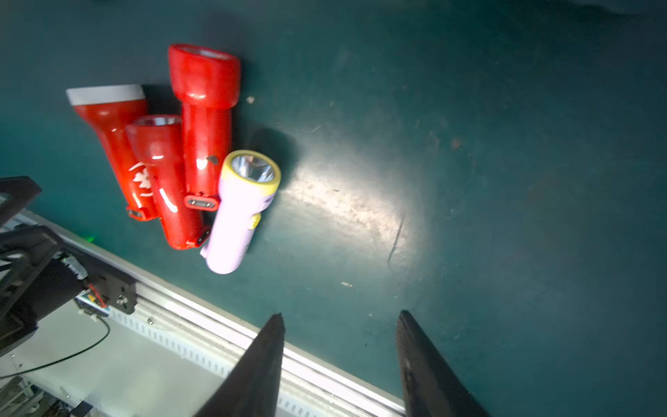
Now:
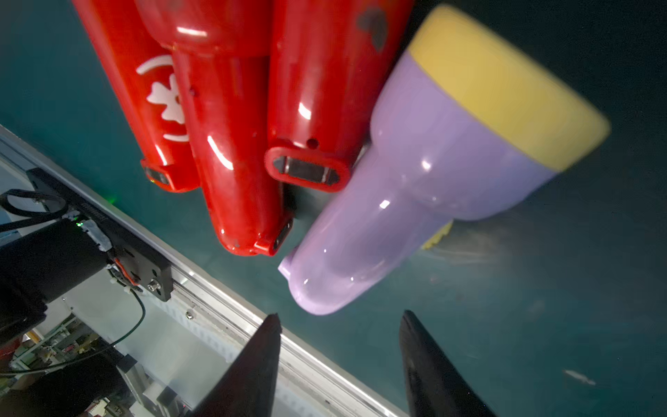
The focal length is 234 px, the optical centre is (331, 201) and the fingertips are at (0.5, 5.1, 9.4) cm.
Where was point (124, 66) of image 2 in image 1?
[121, 167]
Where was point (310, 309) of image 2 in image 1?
[219, 272]
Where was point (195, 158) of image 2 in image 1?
[155, 203]
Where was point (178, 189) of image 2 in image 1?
[147, 219]
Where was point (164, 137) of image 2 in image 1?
[140, 195]
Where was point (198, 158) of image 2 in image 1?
[157, 203]
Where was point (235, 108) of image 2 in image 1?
[172, 182]
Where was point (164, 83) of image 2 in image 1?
[141, 172]
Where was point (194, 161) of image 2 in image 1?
[154, 204]
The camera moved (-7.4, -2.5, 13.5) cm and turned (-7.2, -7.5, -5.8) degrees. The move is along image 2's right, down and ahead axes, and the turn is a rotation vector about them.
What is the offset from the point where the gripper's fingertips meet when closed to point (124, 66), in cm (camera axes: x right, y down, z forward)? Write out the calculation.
In image 1: (121, 167)
Lens distortion: small
With the camera's turn undone = (121, 167) rotated by (7.2, 7.5, 5.8) degrees = (171, 123)
Parallax in y = 123 - 66 = 57 px
Pixels from centre = 123 - 201 = -78 px
Depth = (focal length * move down - pixels from centre * move ahead) / parallax = (234 * (-2.5) - (-78) * 13.5) / 57 = (-585 - (-1053)) / 57 = 468 / 57 = 8.2 cm
Right of the camera ≈ -7.3 cm
Down from the camera ≈ -4.4 cm
Offset = (right, down, depth) - fingertips = (-7.3, -4.4, 8.2) - (0.5, 5.1, 9.4) = (-7.8, -9.5, -1.2) cm
Between the fingers? no
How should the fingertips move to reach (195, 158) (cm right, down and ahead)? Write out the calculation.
In image 1: (155, 203)
Lens distortion: small
With the camera's turn undone = (155, 203) rotated by (7.2, 7.5, 5.8) degrees = (199, 159)
Parallax in x = 199 - 195 = 4 px, too small to triangulate
Estimated depth ≈ 9.5 cm
Right of the camera = (x - centre x) * depth / focal length = (195 - 331) * 9.5 / 234 = -5.5 cm
Down from the camera = (y - centre y) * depth / focal length = (158 - 201) * 9.5 / 234 = -1.7 cm
Offset = (right, down, depth) - fingertips = (-5.5, -1.7, 9.5) - (0.5, 5.1, 9.4) = (-6.0, -6.8, 0.1) cm
Between the fingers? no
